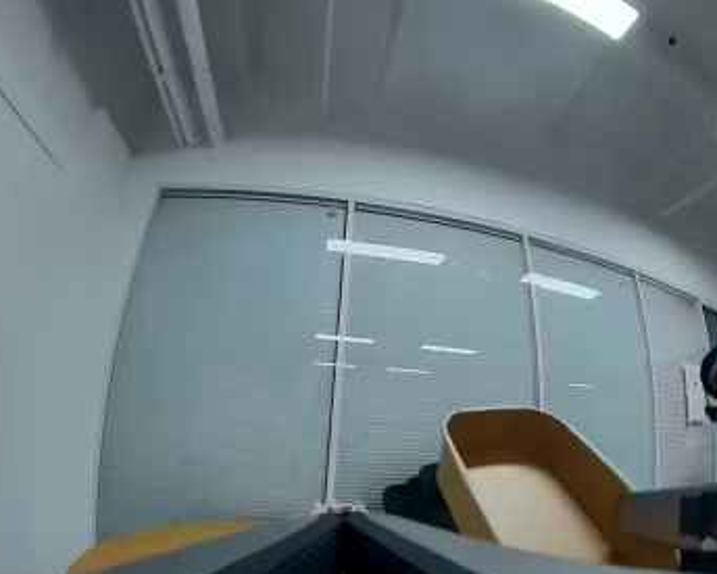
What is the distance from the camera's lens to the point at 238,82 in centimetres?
192.2

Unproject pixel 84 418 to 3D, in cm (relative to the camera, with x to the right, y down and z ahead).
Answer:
(-119.5, 50.5, 99.7)

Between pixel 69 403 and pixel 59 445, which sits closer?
pixel 59 445

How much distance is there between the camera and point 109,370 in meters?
1.148

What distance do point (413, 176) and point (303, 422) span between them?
150.8 cm

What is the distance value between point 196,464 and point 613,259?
113.62 inches

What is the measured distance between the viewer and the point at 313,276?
152.1 cm

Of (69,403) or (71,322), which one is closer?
(69,403)

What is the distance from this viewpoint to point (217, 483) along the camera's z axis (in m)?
1.056

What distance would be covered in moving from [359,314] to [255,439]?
0.741m

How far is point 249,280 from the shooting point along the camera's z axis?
1.455 meters

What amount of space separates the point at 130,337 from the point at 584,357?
8.087ft

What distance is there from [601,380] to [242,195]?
7.643 feet

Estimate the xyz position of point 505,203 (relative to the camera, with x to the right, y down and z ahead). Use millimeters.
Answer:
(928, -557, 1970)

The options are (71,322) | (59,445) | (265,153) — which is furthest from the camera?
(265,153)

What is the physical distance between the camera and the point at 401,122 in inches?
80.89

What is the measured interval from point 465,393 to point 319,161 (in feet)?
4.836

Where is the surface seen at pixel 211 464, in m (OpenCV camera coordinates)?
(-0.620, 0.719, 1.085)

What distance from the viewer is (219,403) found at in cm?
119.9

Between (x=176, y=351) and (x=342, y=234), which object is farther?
(x=342, y=234)

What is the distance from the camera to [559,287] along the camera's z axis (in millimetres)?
1816

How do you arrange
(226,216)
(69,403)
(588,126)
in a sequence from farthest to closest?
(588,126)
(226,216)
(69,403)

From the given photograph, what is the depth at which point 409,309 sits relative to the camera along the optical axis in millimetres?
1543
